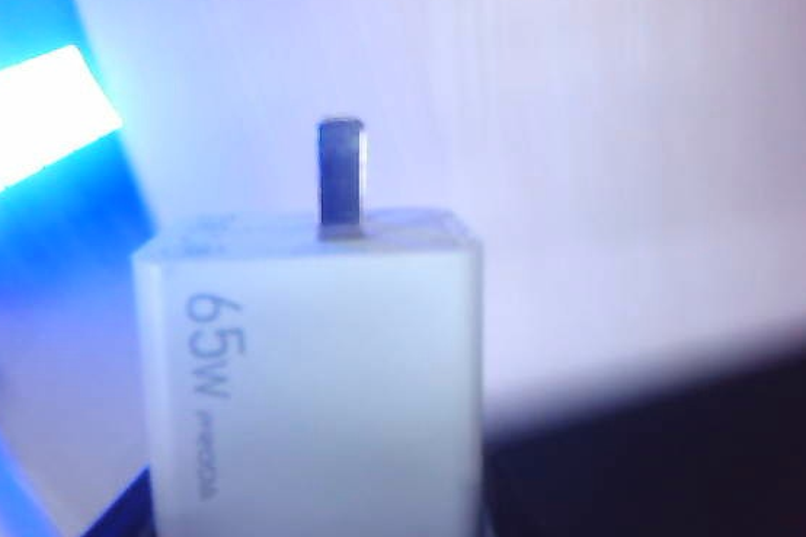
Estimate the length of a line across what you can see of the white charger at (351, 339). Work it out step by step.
Real size ≈ 3.9 cm
Edge pixels: (141, 339), (480, 339)
Apparent size = 480 - 141 = 339 px
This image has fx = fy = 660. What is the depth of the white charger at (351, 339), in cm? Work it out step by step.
Depth = focal length * real size / apparent size = 660 * 3.9 / 339 = 7.6 cm
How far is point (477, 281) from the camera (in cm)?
7.9
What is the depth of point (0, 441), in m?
0.25
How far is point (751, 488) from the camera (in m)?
0.24
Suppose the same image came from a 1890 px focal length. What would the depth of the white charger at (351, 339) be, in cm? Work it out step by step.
Depth = focal length * real size / apparent size = 1890 * 3.9 / 339 = 21.7 cm
